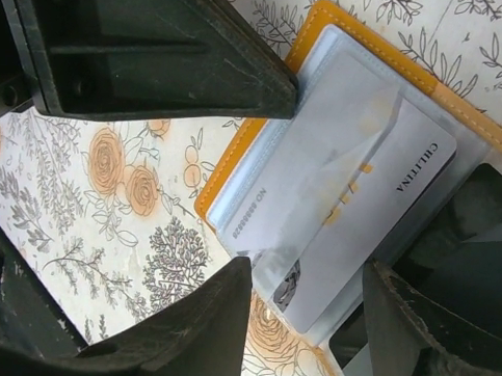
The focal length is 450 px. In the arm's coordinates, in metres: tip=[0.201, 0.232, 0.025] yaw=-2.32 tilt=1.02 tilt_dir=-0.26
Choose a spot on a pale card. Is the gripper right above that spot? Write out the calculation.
Pale card: at (347, 200)
Spot straight below the gripper: (321, 264)
Gap right in the image ~ 0.011 m
Gap up in the image ~ 0.022 m
Image right, in the arm's axes = (cos(yaw), sin(yaw)) = (cos(-2.32), sin(-2.32)) = (-0.681, -0.732)
Image up, in the arm's axes = (-sin(yaw), cos(yaw)) = (0.732, -0.681)
Move = gap right * image right + gap up * image up = 0.011 * (-0.681, -0.732) + 0.022 * (0.732, -0.681) = (0.009, -0.023) m
Target = tip + move = (0.201, 0.232) + (0.009, -0.023) = (0.210, 0.209) m
Distance to move = sqrt(0.009**2 + (-0.023)**2) = 0.025 m
Lined up (within 0.02 m)? 0.025 >= 0.02, so no
